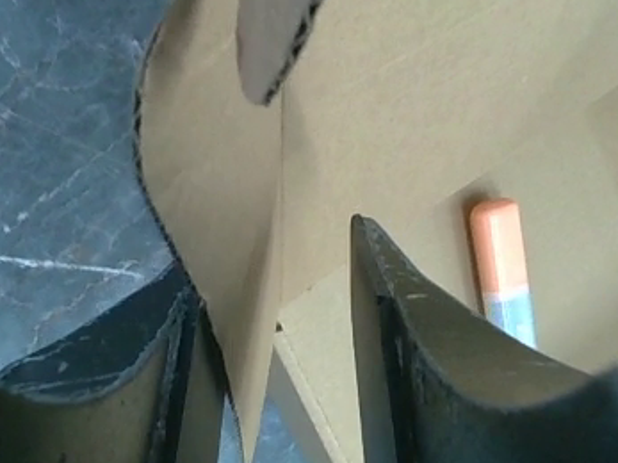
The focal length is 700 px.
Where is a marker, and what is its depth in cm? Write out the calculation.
Location: (496, 218)
Edges: (478, 277), (525, 271)
Size in pixels = √((525 − 478)² + (277 − 271)²) = 47 px
Actual size ≈ 2.3 cm
Depth = focal length × actual size / size in pixels = 700 × 2.3 / 47 = 34.3 cm
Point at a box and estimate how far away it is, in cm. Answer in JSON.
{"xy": [524, 11], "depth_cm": 19.8}
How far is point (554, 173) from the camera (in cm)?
35.8
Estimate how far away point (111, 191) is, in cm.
27.1
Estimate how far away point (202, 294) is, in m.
0.099
